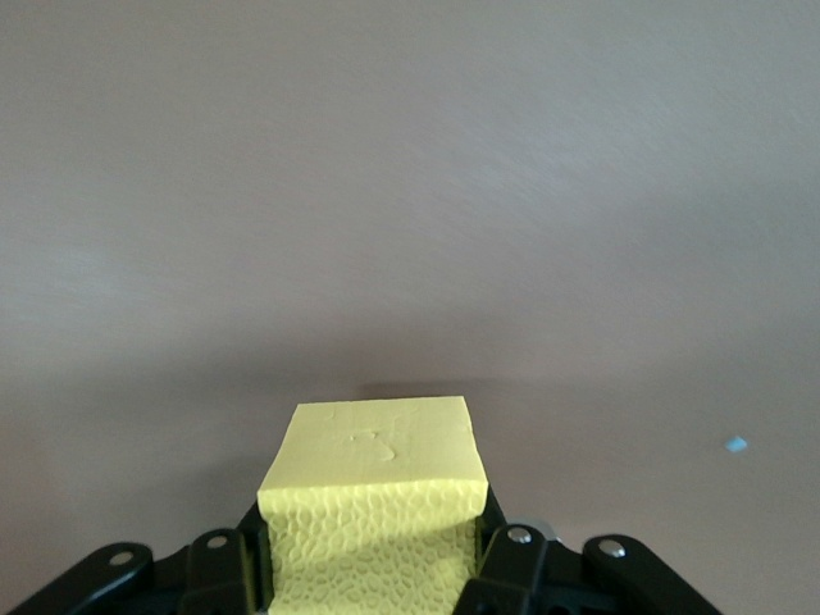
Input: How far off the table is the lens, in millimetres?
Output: 203
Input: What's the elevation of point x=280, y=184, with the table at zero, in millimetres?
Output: 0
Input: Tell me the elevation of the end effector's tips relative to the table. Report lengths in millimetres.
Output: 46
